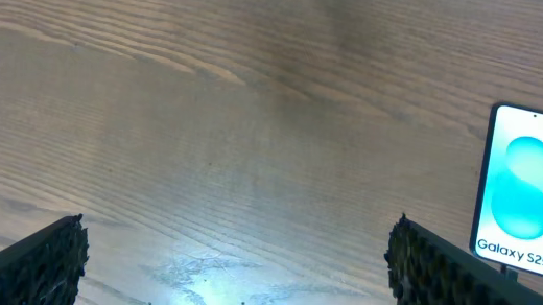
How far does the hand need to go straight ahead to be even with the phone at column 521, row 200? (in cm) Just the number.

19.1

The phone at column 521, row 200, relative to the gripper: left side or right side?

right

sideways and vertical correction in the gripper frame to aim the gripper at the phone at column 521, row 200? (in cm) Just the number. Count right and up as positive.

[27.8, -14.6]

